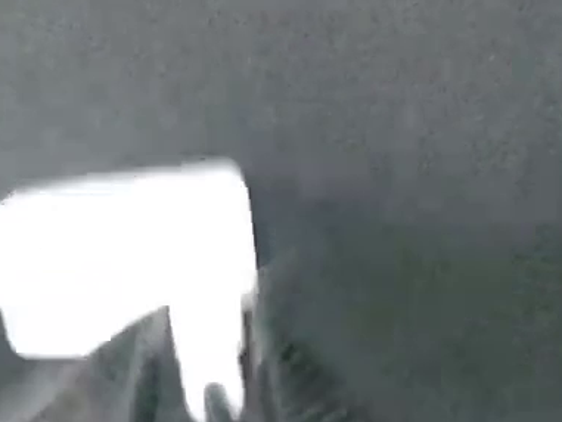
- Could you estimate how far the surface at (338,25) is from the camera? (in cm) Digits only.
= 12.3
- If I'm looking through this camera, how far away is the surface at (192,142)? (in cm) Digits only.
= 13.0
- What's the camera's distance to the surface at (449,67)? (in cm) Digits only.
= 12.4
- Let me know the depth of the surface at (149,9). (in cm) Digits only.
= 12.3
- Could you estimate how far the surface at (52,77) is from the camera? (in cm) Digits only.
= 12.8
- The surface at (456,278) is how far from the camera? (in cm) Digits only.
= 13.7
